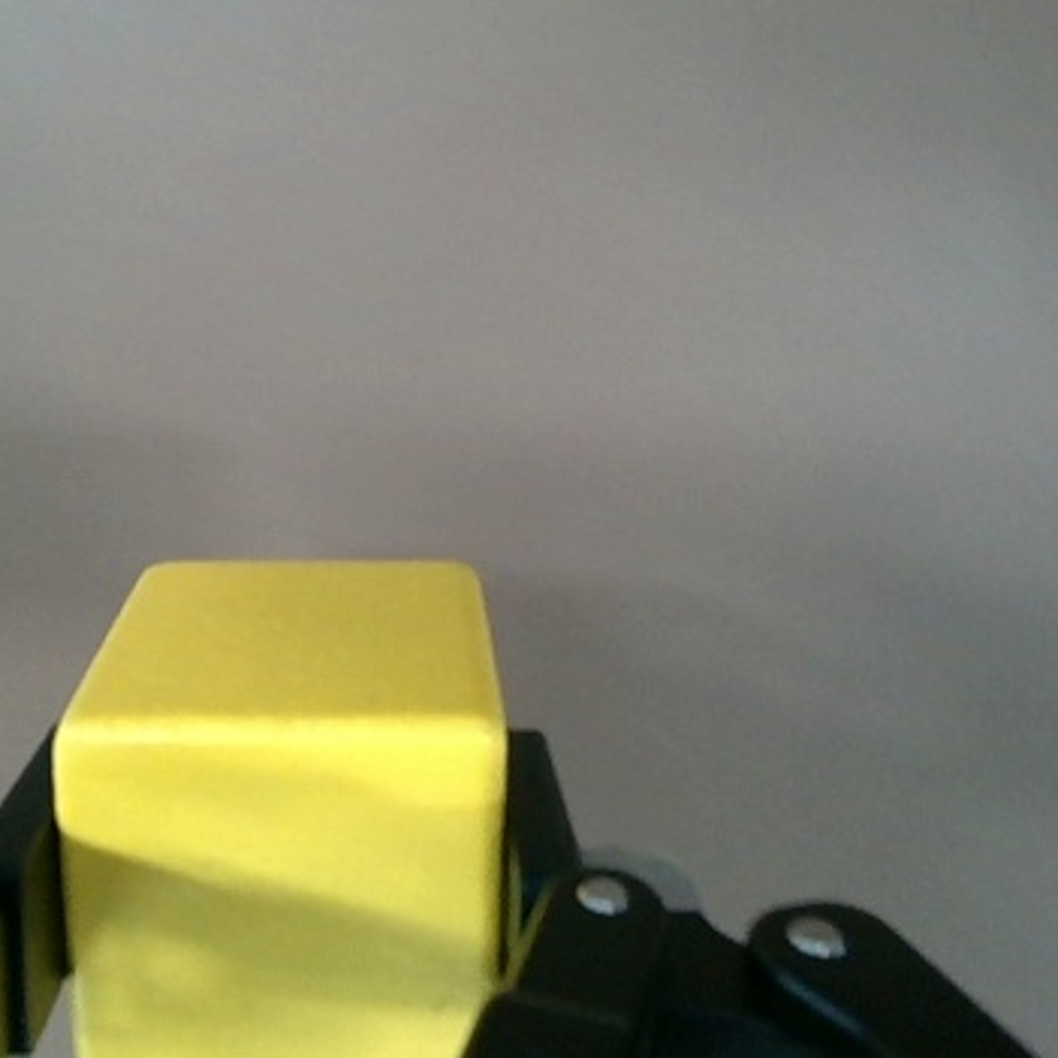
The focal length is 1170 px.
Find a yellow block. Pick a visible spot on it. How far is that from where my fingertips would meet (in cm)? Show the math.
Where the fingertips would meet: pixel (304, 794), depth ≈ 16.4 cm
Yellow block: pixel (281, 800), depth ≈ 13.2 cm
Forward = object depth - fingertip depth = 13.2 - 16.4 = -3.2 cm
Right of the fingertips ≈ 0.0 cm
Down from the fingertips ≈ -1.1 cm
Distance = √(forward² + right² + down²) = √((-3.2)² + 0.0² + (-1.1)²) = 3.4 cm
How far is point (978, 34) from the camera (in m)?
0.250
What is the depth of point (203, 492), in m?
0.275
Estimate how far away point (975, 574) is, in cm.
26.8
